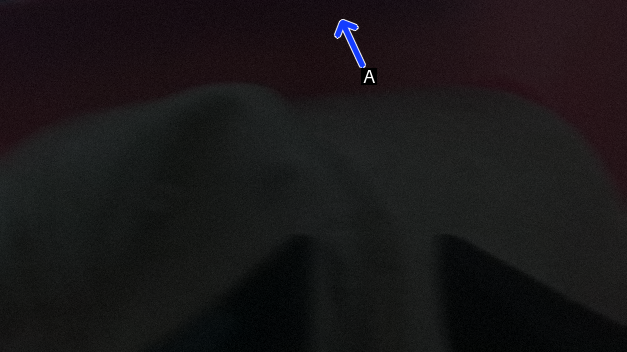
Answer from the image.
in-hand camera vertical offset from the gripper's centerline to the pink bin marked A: 4.2 cm up
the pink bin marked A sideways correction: 0.6 cm to the left
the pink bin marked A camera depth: 18.4 cm
